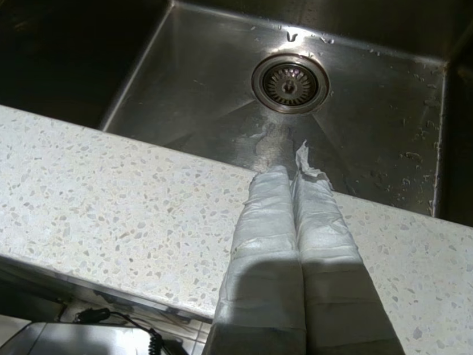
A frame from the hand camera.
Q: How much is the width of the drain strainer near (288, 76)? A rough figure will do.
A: 12 centimetres
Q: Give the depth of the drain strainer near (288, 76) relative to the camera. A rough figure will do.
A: 58 centimetres
